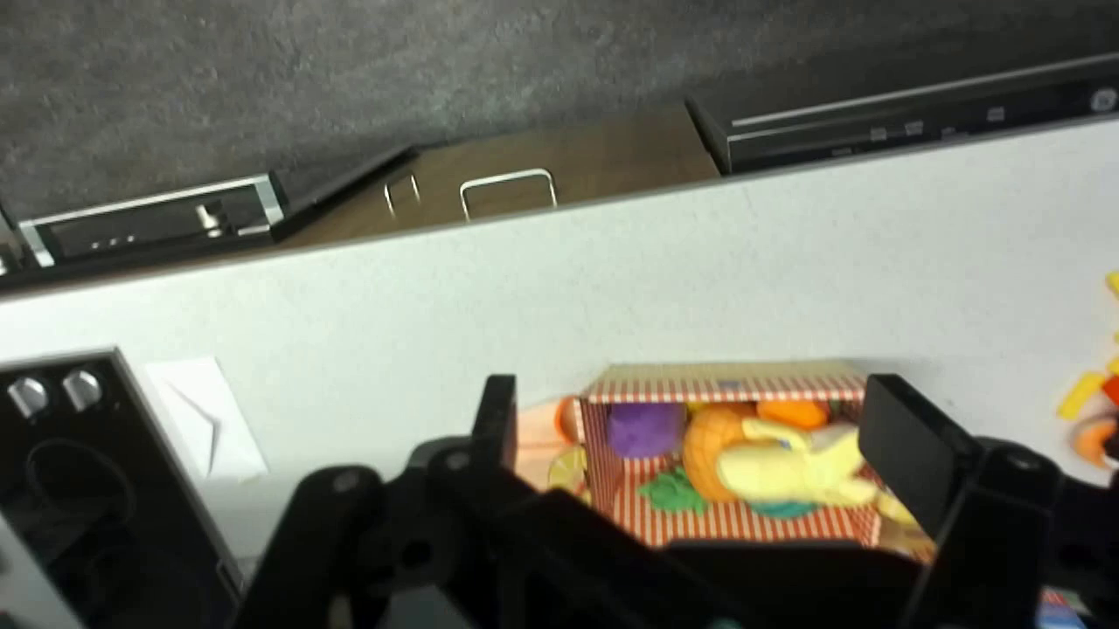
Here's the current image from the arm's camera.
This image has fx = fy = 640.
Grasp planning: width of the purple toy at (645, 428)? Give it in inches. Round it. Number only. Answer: 3
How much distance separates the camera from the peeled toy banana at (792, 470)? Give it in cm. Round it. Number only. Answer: 52
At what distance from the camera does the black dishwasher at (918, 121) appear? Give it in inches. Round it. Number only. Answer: 23
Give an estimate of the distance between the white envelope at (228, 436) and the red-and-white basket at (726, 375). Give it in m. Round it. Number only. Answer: 0.60
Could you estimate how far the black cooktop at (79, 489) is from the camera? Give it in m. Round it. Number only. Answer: 0.84
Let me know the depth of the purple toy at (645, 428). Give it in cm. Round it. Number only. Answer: 61
